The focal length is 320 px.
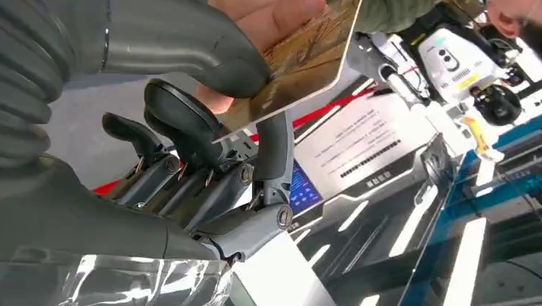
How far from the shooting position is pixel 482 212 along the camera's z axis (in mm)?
3811

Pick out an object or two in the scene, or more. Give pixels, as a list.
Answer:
- card (306, 51)

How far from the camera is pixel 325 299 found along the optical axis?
379.1 centimetres

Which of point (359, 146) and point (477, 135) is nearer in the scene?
point (477, 135)

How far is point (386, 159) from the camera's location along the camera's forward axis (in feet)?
23.032

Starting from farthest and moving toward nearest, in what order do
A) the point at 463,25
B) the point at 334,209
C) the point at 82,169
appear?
the point at 334,209 > the point at 82,169 > the point at 463,25

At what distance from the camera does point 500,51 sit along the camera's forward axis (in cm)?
160.6

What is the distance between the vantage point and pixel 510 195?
371.3 cm

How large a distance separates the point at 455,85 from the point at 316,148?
5524mm

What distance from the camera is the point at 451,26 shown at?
5.447 ft

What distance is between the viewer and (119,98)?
7.172ft

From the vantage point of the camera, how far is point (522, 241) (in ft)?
9.437

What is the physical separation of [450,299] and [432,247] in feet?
3.088

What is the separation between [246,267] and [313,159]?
13.844 feet

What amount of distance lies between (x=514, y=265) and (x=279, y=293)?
2.273m

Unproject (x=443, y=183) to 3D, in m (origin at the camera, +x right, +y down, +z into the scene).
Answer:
(2.606, 0.467, 4.781)

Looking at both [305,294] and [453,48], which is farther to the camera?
[305,294]

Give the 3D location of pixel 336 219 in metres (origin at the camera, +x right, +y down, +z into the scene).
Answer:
(1.375, 1.395, 6.628)
